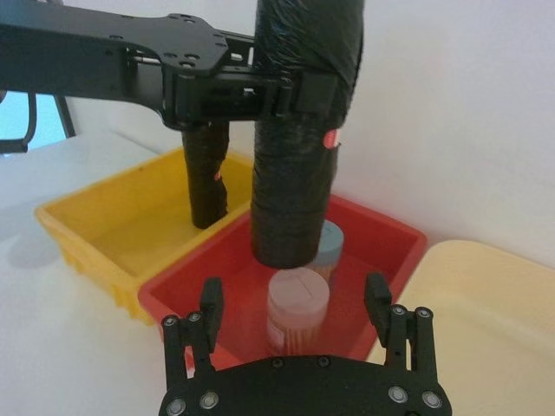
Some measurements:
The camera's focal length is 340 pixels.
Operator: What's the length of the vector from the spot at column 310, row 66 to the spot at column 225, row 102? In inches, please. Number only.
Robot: 1.8
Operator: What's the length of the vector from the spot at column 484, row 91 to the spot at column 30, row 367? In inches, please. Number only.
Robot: 19.0
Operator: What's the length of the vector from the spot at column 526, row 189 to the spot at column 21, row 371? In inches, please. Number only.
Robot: 19.5
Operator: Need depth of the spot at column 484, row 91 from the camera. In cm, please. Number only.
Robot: 29.7
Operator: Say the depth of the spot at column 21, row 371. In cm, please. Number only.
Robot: 31.1
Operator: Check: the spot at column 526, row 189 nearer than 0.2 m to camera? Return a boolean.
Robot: false
